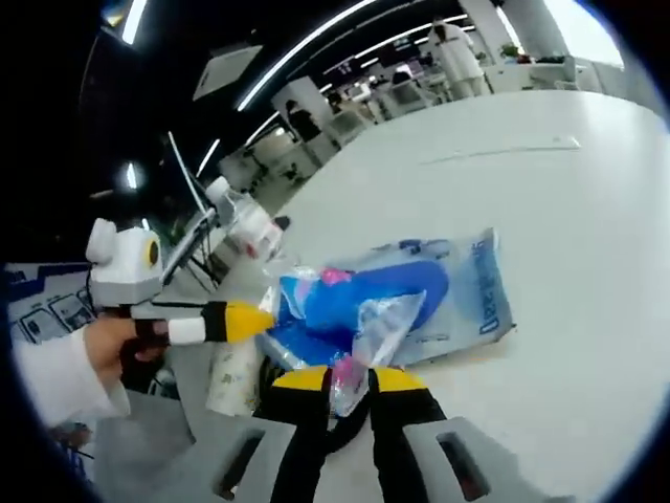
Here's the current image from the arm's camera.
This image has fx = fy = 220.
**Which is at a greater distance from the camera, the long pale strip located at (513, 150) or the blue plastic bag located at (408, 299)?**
The long pale strip.

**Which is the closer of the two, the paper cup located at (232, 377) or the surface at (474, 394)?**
The surface at (474, 394).

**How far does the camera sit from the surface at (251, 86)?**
301.2 centimetres.

